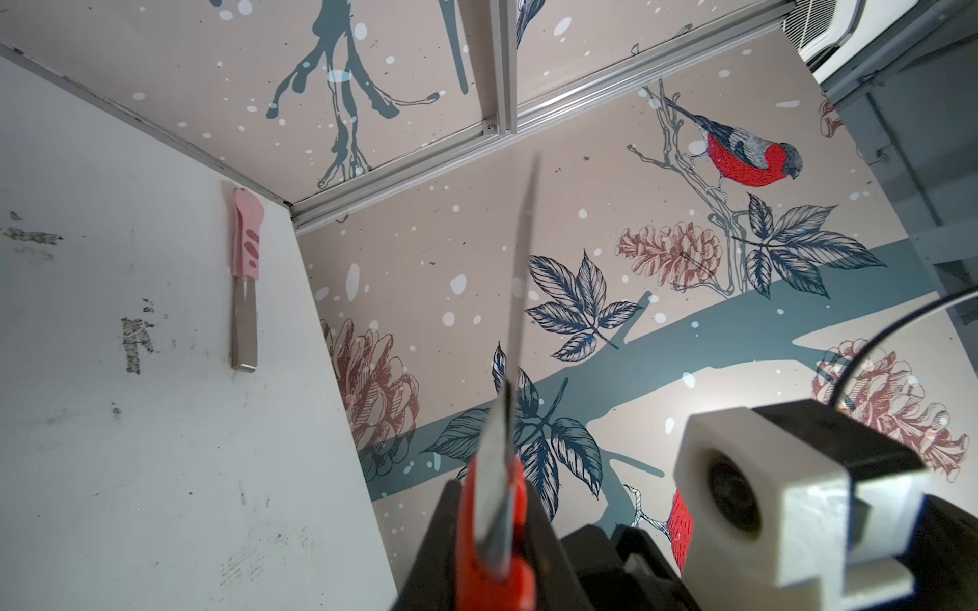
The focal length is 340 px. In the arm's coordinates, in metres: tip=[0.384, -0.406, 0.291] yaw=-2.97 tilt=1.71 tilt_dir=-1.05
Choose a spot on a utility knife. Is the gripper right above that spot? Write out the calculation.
Utility knife: at (492, 508)
Where the gripper would land: left of the picture
Error right in the picture ≈ -0.013 m (measured in the arm's xy plane; from this camera angle, the point appears right of the landing spot)
Error up in the picture ≈ -0.025 m
Picture right, in the arm's axes = (cos(yaw), sin(yaw)) = (cos(-2.97), sin(-2.97)) = (-0.985, -0.171)
Picture up, in the arm's axes = (-sin(yaw), cos(yaw)) = (0.171, -0.985)
Move = error right × picture right + error up × picture up = -0.013 × (-0.985, -0.171) + (-0.025) × (0.171, -0.985) = (0.009, 0.027) m
Target = tip + move = (0.384, -0.406) + (0.009, 0.027) = (0.393, -0.379) m
Distance to move = √(0.009² + 0.027²) = 0.028 m
Lined up (within 0.02 m)? 0.028 ≥ 0.02, so no
